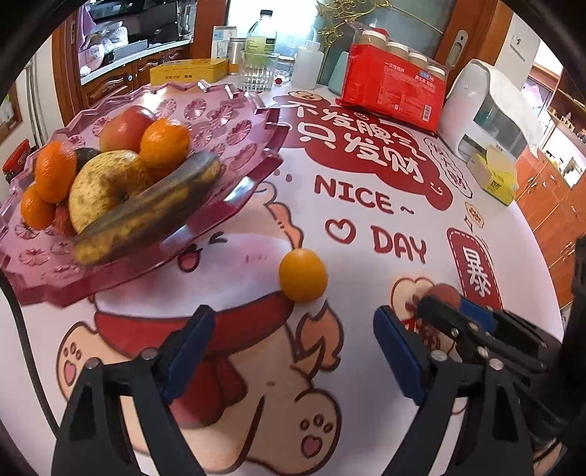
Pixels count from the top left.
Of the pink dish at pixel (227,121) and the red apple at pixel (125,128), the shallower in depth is the red apple.
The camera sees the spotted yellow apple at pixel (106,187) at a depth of 0.101 m.
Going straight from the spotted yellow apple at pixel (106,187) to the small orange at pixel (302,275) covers 0.137 m.
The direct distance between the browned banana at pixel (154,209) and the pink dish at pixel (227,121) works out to 0.141 m.
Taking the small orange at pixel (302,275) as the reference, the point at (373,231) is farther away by 0.071 m.
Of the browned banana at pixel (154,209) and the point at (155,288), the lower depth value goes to the browned banana at pixel (154,209).
